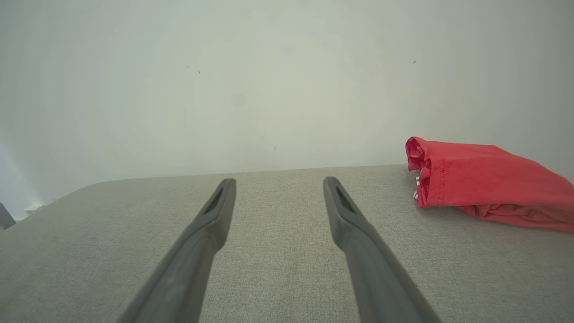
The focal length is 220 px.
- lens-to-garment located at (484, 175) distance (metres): 0.27
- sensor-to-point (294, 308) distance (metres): 0.21
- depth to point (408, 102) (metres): 0.58
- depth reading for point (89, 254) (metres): 0.30
